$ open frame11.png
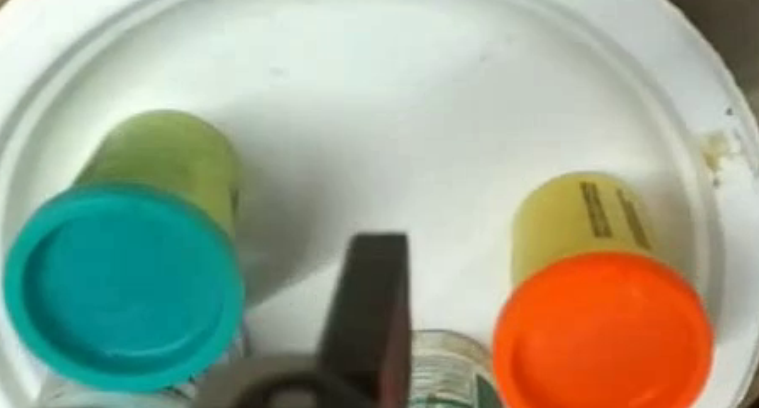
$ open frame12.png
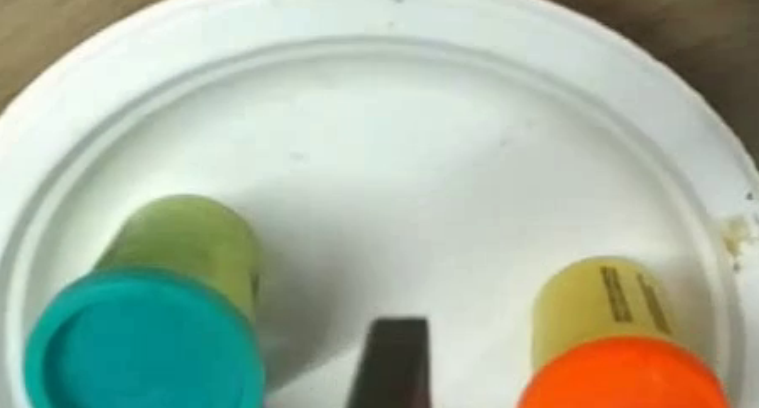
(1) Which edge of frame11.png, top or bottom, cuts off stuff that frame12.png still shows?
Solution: top
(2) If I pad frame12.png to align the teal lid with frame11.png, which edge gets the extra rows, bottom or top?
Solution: bottom
